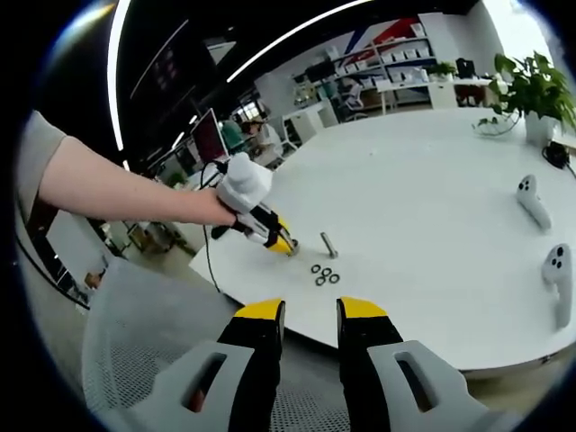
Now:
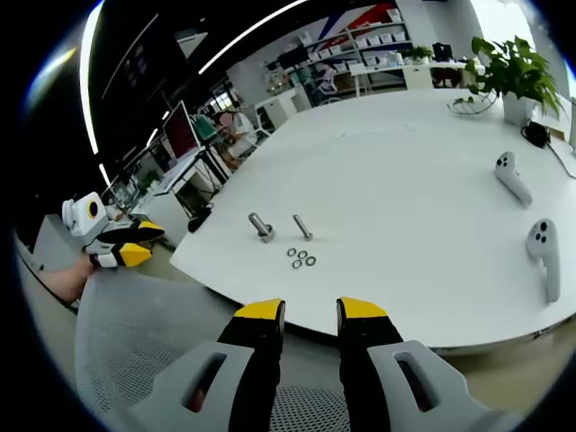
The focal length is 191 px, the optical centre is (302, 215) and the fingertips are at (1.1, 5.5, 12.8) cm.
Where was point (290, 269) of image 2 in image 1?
[313, 285]
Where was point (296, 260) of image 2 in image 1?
[320, 277]
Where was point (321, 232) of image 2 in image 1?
[346, 251]
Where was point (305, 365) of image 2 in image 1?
[313, 377]
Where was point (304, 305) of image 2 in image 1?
[323, 321]
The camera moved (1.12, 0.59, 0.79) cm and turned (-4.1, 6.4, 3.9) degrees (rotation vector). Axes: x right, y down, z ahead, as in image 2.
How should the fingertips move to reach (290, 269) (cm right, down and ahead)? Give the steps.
Same point in image 1: (313, 285)
Lens distortion: small
Corrected for the turn = (313, 285) rotated by (4.1, -6.4, -3.9) degrees = (296, 270)
Parallax in x = 296 - 290 = 6 px, too small to triangulate
Depth ≈ 32.2 cm
Right of the camera ≈ -2.2 cm
Down from the camera ≈ 9.3 cm
Offset = (right, down, depth) - fingertips = (-2.2, 9.3, 32.2) - (1.1, 5.5, 12.8) = (-3.3, 3.8, 19.4) cm
If I closed now, would that point be between the fingertips? no
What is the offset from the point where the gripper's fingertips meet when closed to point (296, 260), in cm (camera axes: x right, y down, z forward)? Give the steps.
Same point in image 1: (320, 277)
Lens distortion: small
Corrected for the turn = (320, 277) rotated by (4.1, -6.4, -3.9) degrees = (302, 261)
Parallax in x = 302 - 296 = 6 px, too small to triangulate
Depth ≈ 32.9 cm
Right of the camera ≈ -1.1 cm
Down from the camera ≈ 7.9 cm
Offset = (right, down, depth) - fingertips = (-1.1, 7.9, 32.9) - (1.1, 5.5, 12.8) = (-2.2, 2.4, 20.1) cm
If I closed now, would that point be between the fingertips? no
